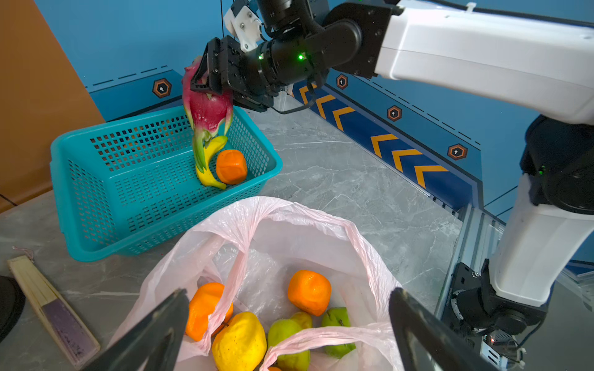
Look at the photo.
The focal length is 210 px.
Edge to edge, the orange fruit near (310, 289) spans 72 mm.
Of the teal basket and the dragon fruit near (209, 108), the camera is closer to the dragon fruit.
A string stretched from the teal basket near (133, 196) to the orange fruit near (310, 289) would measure 405 mm.
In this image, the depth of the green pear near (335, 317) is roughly 336 mm.
